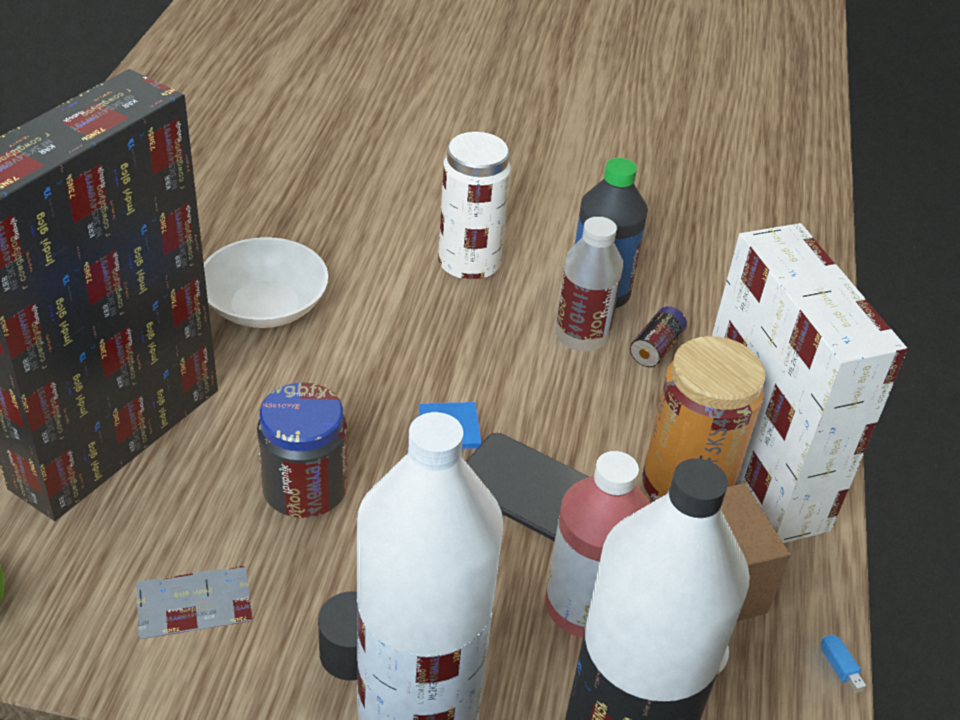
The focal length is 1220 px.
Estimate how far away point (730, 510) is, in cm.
96.0
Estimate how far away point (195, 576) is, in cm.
97.3
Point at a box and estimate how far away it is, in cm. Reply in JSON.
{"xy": [806, 375], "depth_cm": 93.7}
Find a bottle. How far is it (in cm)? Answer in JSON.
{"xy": [590, 287], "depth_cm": 114.3}
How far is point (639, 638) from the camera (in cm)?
70.8
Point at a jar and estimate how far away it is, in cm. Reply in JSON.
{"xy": [473, 205], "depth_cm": 119.4}
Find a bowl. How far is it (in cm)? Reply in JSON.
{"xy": [264, 281], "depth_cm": 123.7}
